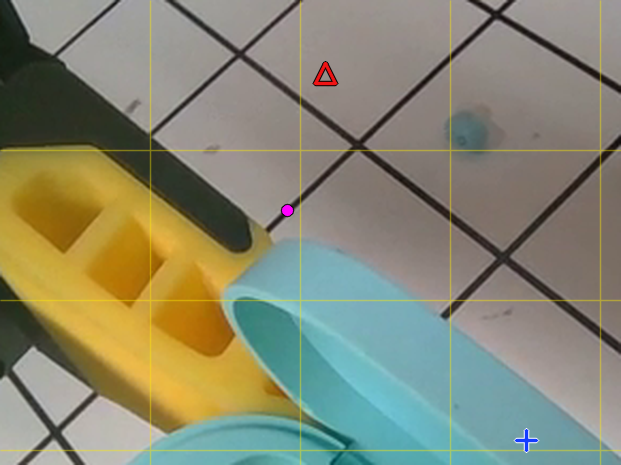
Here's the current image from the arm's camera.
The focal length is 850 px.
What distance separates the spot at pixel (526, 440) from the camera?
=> 3.2 inches
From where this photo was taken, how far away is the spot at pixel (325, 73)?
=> 18.1 inches
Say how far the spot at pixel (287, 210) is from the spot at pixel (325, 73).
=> 3.3 inches
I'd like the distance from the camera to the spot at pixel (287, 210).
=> 16.6 inches
